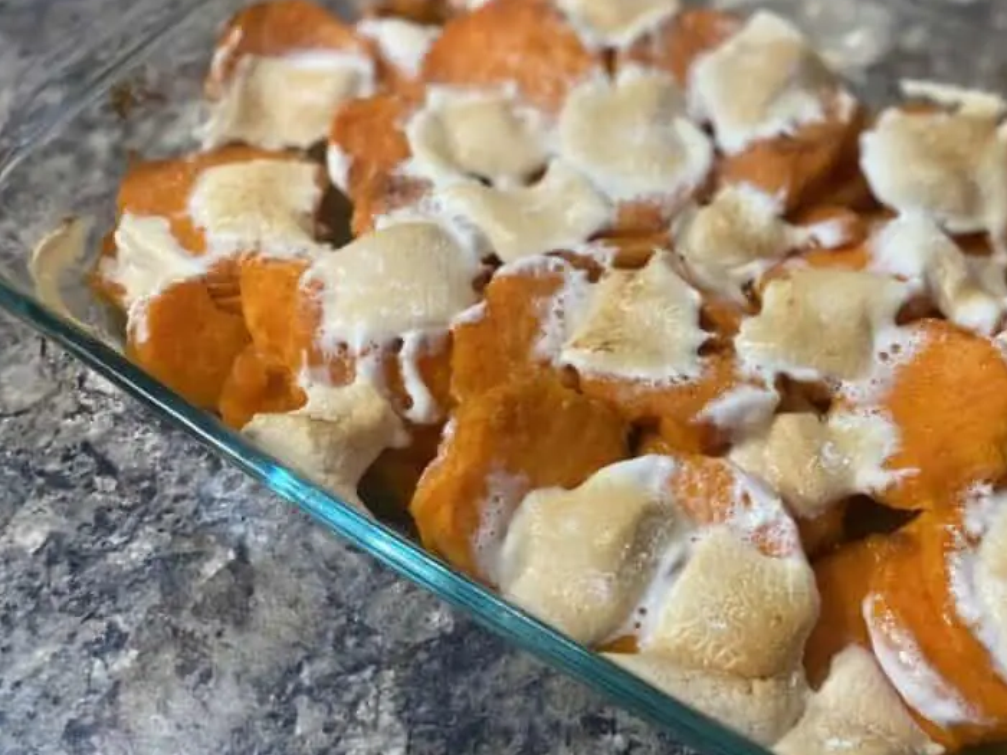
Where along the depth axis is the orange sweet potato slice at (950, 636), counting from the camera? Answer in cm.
about 41.3 cm
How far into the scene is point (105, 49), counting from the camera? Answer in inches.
about 20.1 in
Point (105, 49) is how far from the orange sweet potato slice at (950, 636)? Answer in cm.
about 22.7 cm
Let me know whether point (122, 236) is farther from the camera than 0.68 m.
no
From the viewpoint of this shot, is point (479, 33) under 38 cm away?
no
